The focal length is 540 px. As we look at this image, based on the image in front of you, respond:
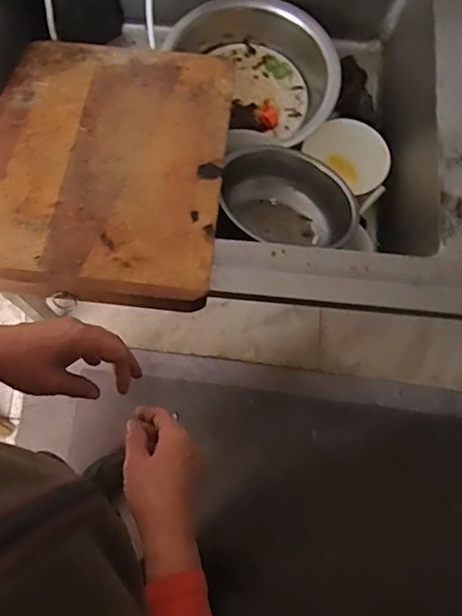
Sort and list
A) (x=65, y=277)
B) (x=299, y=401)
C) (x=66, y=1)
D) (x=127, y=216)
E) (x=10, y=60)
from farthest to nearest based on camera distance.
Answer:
(x=299, y=401) > (x=66, y=1) > (x=10, y=60) > (x=127, y=216) > (x=65, y=277)

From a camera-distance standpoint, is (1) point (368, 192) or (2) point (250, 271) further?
(1) point (368, 192)

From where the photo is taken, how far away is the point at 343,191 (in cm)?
84.2

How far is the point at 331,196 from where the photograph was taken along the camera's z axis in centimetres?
85.6

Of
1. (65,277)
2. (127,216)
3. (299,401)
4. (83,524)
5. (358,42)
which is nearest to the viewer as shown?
(83,524)

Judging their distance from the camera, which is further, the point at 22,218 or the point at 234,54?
the point at 234,54

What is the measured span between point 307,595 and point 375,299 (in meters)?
1.113

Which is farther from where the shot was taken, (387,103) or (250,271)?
(387,103)

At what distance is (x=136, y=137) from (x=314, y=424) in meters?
0.954

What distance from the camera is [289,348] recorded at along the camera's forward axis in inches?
60.77

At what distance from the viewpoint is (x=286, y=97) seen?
1015 millimetres

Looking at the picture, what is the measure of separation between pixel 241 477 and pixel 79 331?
1.076 metres

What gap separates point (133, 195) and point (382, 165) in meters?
0.457

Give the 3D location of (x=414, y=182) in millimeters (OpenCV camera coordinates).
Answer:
(308, -216, 955)

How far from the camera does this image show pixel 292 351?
1.547 m

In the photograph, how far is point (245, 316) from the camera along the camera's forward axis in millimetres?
1497

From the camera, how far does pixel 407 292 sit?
2.315ft

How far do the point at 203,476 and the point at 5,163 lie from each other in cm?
97.2

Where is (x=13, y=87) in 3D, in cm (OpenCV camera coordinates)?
(-33.4, -33.8, 80.4)

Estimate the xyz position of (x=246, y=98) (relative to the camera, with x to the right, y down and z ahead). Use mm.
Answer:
(25, -392, 1018)

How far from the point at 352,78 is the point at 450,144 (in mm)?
305

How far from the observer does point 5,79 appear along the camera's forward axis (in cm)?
81.0

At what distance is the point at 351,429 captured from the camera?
149.4 centimetres
